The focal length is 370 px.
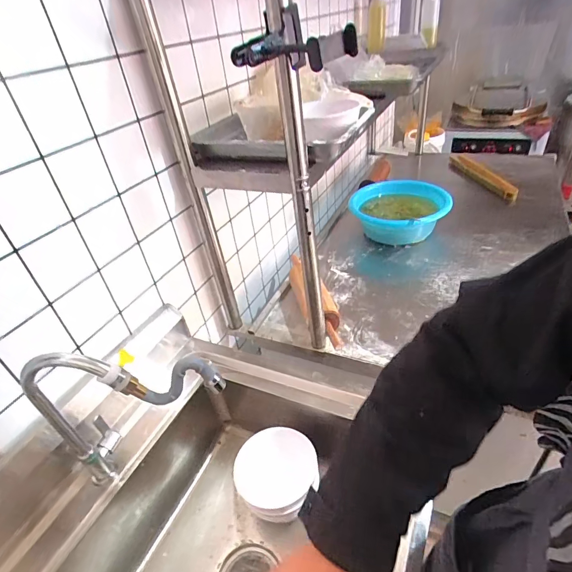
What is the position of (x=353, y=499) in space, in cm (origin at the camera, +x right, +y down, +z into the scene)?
(6.2, 19.6, 33.6)

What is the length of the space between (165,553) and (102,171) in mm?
711

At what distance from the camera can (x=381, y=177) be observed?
84.26 inches

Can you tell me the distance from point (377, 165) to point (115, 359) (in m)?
1.766

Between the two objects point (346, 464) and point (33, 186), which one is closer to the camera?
point (346, 464)

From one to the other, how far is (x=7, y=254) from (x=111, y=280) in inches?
7.24

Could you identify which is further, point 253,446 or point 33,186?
point 253,446

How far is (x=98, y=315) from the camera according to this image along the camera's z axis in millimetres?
694

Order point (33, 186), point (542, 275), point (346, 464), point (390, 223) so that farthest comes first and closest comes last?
point (390, 223), point (33, 186), point (346, 464), point (542, 275)

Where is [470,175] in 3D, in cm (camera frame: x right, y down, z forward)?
(86.1, -51.4, 172.1)

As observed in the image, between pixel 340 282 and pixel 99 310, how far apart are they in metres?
0.722

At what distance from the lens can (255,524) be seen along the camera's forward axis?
726 mm

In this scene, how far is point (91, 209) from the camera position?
651mm

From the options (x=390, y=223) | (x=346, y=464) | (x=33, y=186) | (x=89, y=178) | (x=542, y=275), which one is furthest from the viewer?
(x=390, y=223)

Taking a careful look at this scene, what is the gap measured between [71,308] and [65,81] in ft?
1.172

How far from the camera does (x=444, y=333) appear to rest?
347 mm

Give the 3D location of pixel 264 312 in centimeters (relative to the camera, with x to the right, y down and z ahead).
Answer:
(-6.1, 7.8, 108.7)

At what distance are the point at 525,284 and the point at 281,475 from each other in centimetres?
53.3

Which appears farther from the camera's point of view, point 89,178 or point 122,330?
point 122,330

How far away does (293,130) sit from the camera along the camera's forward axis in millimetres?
634

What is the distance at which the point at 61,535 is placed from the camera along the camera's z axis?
0.681m

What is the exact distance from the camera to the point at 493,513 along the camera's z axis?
33.9 cm

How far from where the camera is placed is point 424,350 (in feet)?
1.144
